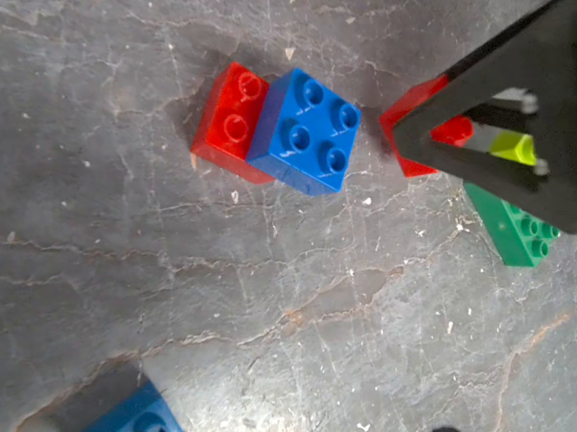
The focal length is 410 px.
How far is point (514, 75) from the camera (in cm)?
12.7
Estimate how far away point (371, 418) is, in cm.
20.1
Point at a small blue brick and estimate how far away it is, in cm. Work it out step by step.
Pixel: (307, 126)
Endpoints: (260, 117), (352, 148)
Size in the image = sqrt((352 - 260)^2 + (148 - 117)^2) = 97 px
Actual size: about 3.5 cm
Distance = focal length * actual size / size in the image = 410 * 3.5 / 97 = 14.8 cm
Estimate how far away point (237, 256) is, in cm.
16.8
